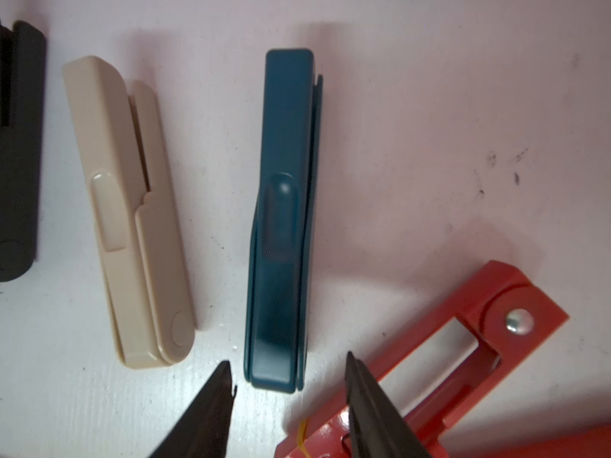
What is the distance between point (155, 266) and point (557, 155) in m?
0.202

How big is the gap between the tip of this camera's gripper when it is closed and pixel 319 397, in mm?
62

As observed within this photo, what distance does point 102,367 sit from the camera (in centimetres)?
15.8

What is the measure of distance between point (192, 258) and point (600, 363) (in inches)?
8.39

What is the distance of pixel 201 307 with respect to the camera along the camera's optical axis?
0.149 metres

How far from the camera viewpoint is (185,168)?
147 millimetres

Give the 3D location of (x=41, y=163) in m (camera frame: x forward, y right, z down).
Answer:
(0.158, -0.170, -0.039)

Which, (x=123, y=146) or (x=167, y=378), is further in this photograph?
(x=167, y=378)

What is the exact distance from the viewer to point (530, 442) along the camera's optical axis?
5.16 inches

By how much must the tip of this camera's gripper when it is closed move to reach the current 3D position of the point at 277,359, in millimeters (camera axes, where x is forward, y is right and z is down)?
(19, -14, 3)

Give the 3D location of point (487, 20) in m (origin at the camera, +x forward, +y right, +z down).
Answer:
(0.130, 0.089, -0.096)

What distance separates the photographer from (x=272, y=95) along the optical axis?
0.368 ft

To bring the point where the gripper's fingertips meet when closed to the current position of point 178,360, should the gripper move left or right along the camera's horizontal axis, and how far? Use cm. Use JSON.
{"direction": "left", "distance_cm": 6.6}

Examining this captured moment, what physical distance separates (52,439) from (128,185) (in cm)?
17.8

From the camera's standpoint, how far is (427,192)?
13.5 cm

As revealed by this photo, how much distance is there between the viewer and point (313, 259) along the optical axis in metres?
0.141

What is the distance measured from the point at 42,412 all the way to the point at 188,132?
19.9 centimetres

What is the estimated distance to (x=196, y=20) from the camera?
0.144 meters

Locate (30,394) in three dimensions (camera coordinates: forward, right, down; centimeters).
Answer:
(16.4, -18.5, 10.4)

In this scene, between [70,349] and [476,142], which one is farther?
[70,349]

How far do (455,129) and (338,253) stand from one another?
83mm

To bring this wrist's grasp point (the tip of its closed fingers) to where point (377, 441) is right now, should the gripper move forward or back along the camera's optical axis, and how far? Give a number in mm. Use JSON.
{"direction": "back", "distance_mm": 34}

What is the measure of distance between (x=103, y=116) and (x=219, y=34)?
2.96 inches

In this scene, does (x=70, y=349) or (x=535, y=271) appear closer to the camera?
(x=535, y=271)

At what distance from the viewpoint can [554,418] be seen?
13.1 cm
